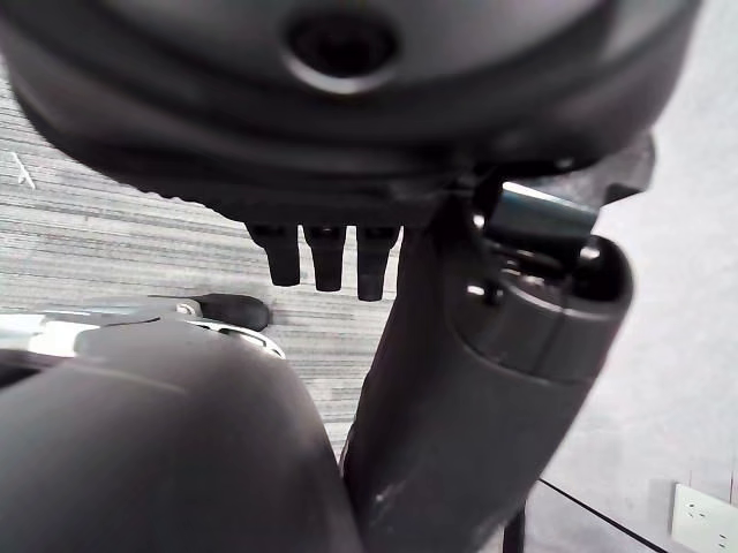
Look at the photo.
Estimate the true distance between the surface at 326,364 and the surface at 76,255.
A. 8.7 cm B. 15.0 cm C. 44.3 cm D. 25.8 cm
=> C. 44.3 cm
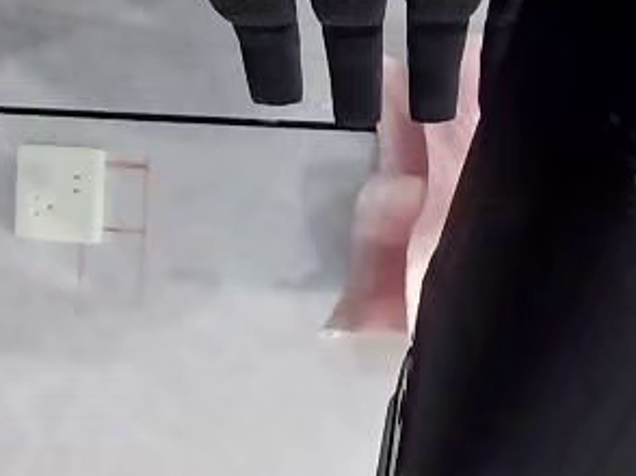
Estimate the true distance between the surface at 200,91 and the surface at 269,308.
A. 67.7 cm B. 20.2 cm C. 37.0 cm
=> B. 20.2 cm
